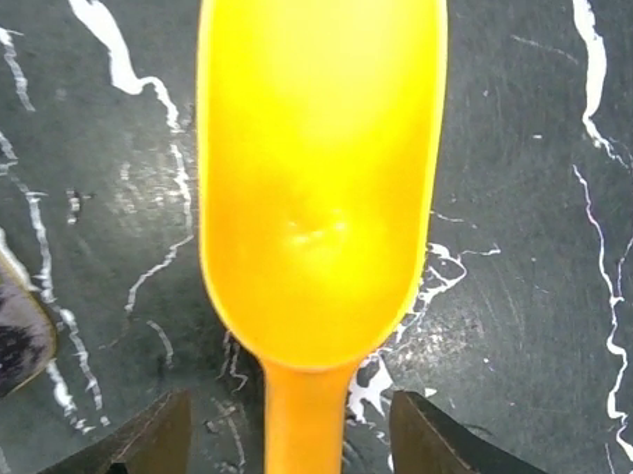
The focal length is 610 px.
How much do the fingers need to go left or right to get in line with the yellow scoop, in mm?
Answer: 7 mm right
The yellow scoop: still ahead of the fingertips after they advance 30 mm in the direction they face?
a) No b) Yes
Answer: b)
